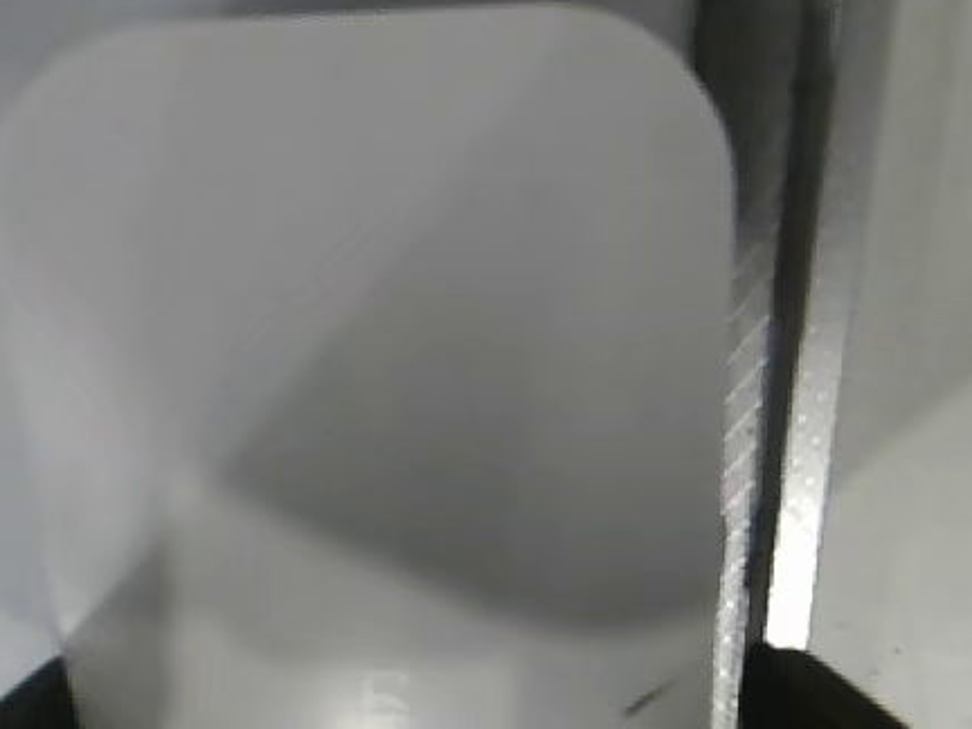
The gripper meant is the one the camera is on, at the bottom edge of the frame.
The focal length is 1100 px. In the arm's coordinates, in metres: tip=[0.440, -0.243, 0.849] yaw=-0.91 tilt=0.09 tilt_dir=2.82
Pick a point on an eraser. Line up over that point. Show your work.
Eraser: pixel (383, 554)
Where the gripper would land: (422, 721)
Offset right in the picture ≈ -0.003 m
Offset up in the picture ≈ 0.026 m
Picture right, in the arm's axes = (cos(yaw), sin(yaw)) = (cos(-0.91), sin(-0.91)) = (0.614, -0.790)
Picture up, in the arm's axes = (-sin(yaw), cos(yaw)) = (0.790, 0.614)
Move = offset right × picture right + offset up × picture up = -0.003 × (0.614, -0.790) + 0.026 × (0.790, 0.614) = (0.019, 0.018) m
New position = tip + move = (0.440, -0.243) + (0.019, 0.018) = (0.459, -0.225) m
Distance to move = √(0.019² + 0.018²) = 0.026 m
Lined up before moving (within 0.02 m)? 0.026 ≥ 0.02, so no
